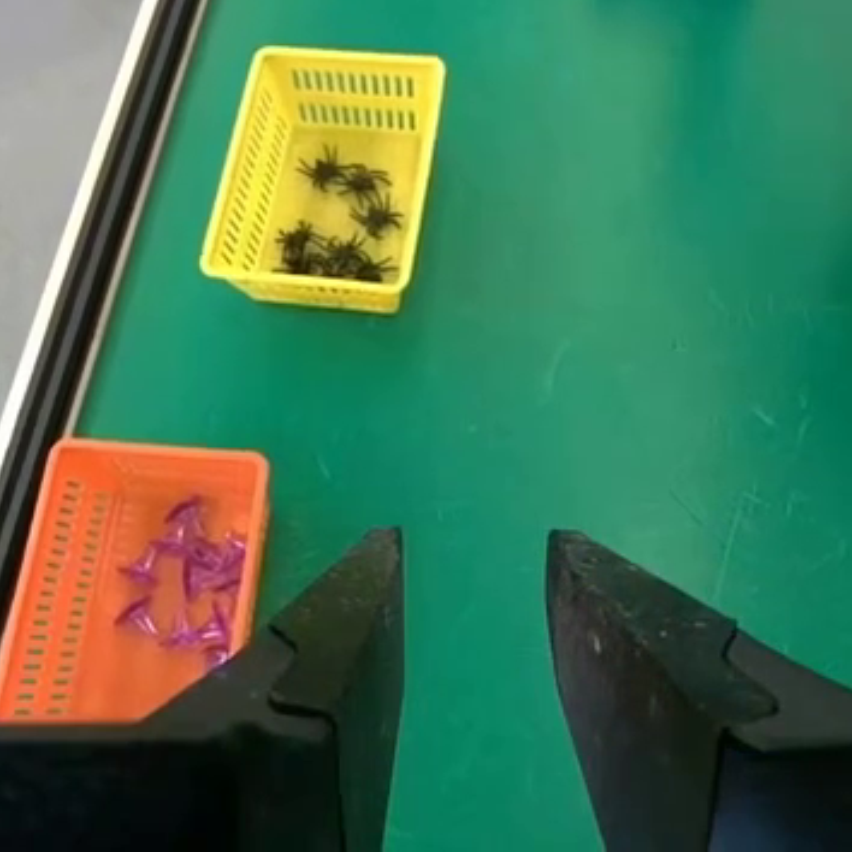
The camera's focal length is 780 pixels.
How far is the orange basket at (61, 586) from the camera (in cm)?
38.5
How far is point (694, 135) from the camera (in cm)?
48.2
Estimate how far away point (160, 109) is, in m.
0.522
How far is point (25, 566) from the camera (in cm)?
37.5
